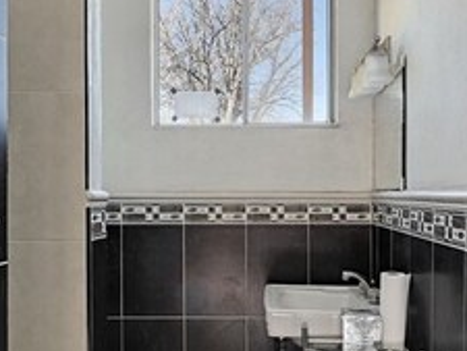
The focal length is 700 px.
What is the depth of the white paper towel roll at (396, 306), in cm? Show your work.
Edge pixels: (396, 270), (390, 350)
Physical size ~ 27.7 cm
Size in the image = sqrt((396 - 390)**2 + (350 - 270)**2) = 80 px
Depth = focal length * physical size / size in the image = 700 * 27.7 / 80 = 242.4 cm
